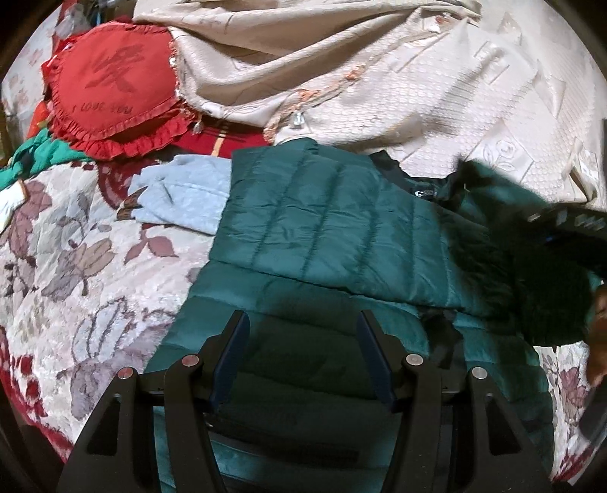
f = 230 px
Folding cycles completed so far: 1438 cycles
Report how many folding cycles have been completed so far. 1438 folding cycles have been completed so far.
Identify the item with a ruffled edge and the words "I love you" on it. It is a red cushion.
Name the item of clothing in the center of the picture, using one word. Jacket
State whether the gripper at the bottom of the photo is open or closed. It is open.
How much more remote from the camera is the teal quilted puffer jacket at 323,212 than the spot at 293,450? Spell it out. twelve centimetres
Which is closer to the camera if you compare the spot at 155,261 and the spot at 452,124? the spot at 155,261
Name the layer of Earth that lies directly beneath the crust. The mantle
